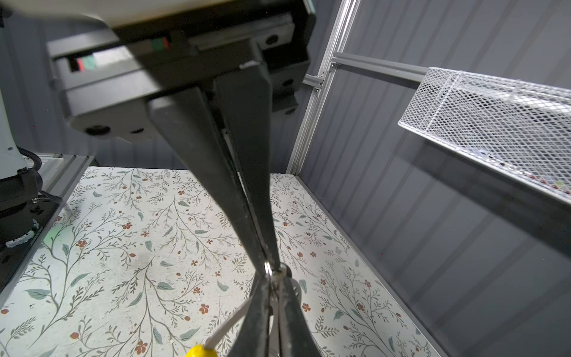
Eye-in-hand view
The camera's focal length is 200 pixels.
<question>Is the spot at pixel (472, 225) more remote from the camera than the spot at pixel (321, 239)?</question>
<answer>no</answer>
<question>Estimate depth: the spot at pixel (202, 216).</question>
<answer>54.1 cm</answer>
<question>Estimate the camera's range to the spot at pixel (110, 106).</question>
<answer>6.7 cm</answer>
